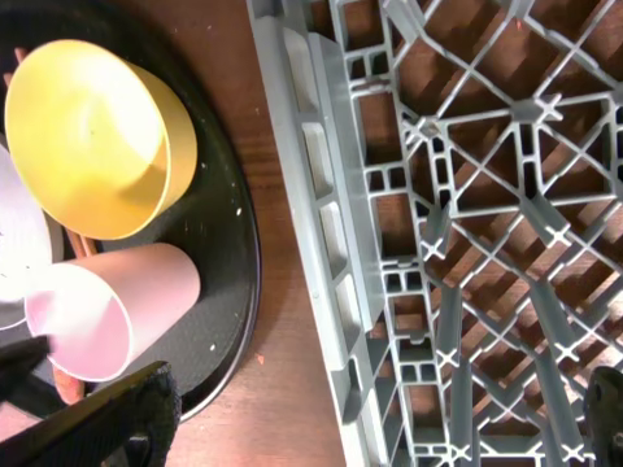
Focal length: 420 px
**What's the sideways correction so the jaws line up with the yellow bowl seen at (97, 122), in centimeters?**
Left 20.4 cm

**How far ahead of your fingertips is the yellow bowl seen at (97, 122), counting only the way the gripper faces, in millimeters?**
~237 mm

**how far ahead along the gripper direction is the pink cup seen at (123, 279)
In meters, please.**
~0.143 m

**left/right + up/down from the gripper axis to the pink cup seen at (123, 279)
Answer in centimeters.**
Left 15.1 cm, down 5.8 cm

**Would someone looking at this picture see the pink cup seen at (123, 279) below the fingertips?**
No

